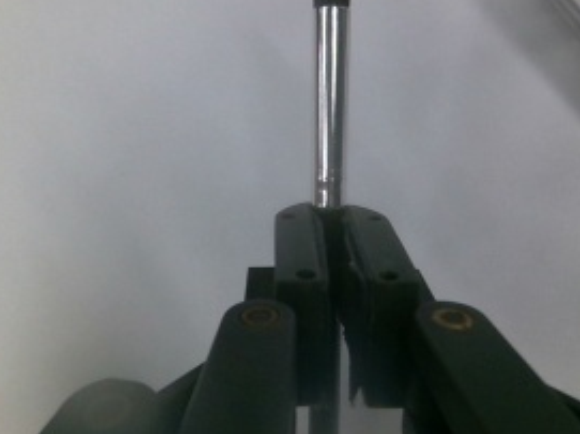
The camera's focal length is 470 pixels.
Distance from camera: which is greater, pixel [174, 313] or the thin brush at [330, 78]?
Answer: pixel [174, 313]
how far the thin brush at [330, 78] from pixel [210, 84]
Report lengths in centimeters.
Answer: around 6.9 cm
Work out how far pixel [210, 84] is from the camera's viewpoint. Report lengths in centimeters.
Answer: around 15.5 cm
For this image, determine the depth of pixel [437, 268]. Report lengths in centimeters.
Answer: around 14.6 cm
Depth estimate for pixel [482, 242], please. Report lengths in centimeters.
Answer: around 14.5 cm
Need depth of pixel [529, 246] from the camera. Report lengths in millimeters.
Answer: around 143 mm
